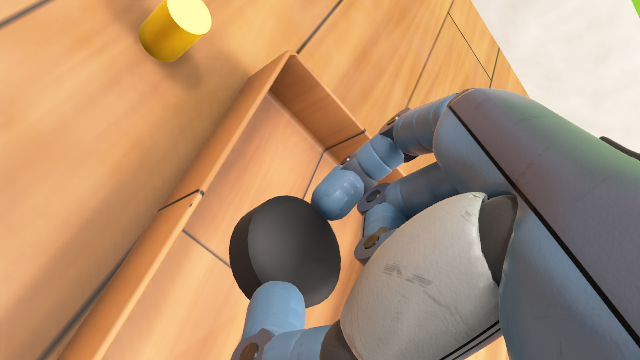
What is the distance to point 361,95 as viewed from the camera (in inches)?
17.11

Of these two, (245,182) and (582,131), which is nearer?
(582,131)

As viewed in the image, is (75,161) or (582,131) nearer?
(582,131)

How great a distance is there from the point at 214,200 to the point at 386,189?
159 millimetres

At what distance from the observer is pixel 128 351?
22.4 centimetres

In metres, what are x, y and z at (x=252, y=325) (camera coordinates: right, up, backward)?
(-0.017, -0.036, -0.119)

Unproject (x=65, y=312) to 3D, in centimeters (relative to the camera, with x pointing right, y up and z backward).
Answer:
(-11.4, -5.9, -21.4)

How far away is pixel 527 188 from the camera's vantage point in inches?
3.01

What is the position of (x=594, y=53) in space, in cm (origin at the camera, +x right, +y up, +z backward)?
(92.5, 42.6, -160.8)

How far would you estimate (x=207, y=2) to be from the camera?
13.05 inches

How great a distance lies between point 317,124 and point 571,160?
280mm

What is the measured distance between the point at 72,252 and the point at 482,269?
8.08 inches

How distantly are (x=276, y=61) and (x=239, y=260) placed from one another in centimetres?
19.1

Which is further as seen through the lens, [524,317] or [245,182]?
[245,182]

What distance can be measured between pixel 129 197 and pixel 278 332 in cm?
16.3

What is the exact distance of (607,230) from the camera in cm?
6.2

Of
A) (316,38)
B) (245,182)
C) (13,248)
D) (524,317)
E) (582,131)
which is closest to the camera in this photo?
(524,317)

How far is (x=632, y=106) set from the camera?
1.677m

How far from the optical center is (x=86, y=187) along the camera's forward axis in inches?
9.30

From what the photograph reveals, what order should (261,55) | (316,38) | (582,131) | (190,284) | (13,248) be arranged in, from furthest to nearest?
(316,38) → (261,55) → (190,284) → (13,248) → (582,131)

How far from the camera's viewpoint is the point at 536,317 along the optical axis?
65mm

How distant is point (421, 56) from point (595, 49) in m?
1.359

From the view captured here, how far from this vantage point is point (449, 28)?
63.0 cm
